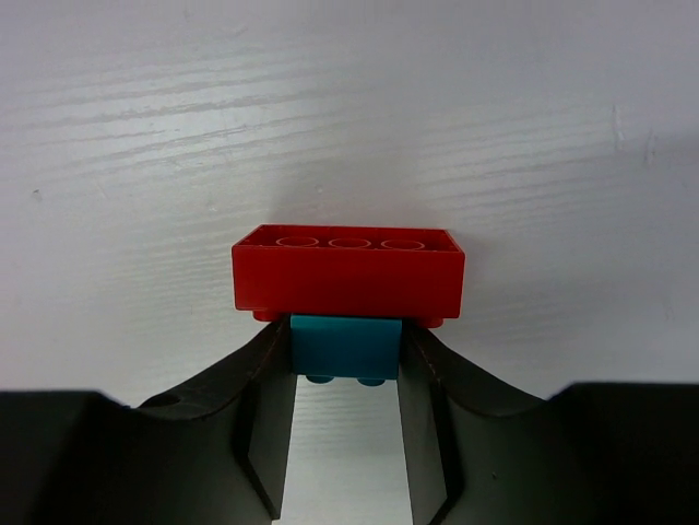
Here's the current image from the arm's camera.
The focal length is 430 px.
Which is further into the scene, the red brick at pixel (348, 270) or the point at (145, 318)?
The point at (145, 318).
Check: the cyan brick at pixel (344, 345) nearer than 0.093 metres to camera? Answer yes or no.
No.
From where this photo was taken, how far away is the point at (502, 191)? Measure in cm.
Roughly 14 centimetres.
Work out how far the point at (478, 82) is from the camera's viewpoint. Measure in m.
Roughly 0.14 metres.
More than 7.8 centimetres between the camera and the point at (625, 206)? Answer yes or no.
Yes.
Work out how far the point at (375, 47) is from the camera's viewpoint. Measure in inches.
Roughly 5 inches.
